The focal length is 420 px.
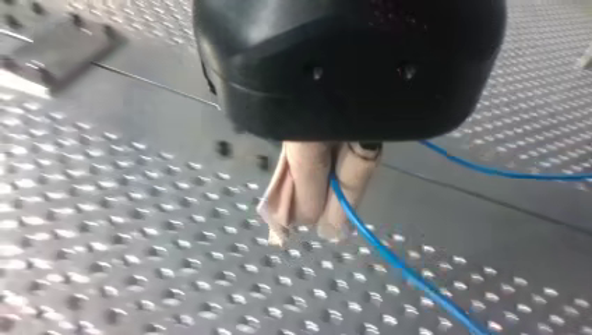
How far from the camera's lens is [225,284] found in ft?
0.743

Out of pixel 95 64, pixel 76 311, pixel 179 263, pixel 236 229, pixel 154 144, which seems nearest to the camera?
pixel 76 311

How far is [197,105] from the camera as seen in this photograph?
0.327 metres

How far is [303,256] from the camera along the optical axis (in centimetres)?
24.9

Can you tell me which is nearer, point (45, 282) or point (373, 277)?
point (45, 282)

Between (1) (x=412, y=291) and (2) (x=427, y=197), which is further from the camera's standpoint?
(2) (x=427, y=197)

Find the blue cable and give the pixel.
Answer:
(393, 260)

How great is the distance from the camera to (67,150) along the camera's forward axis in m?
0.270

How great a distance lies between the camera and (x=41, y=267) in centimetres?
21.4

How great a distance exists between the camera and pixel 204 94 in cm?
33.8

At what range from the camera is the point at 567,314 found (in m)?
0.258

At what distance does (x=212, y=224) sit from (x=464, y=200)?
0.599ft

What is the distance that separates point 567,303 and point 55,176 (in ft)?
1.058

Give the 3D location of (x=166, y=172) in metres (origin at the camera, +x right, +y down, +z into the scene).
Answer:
(-0.086, -0.005, 0.273)

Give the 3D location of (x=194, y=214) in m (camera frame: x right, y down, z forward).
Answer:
(-0.064, 0.020, 0.255)

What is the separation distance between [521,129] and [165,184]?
0.325 m

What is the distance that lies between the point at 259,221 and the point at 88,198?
100 millimetres

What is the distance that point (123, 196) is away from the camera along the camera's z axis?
0.833 ft
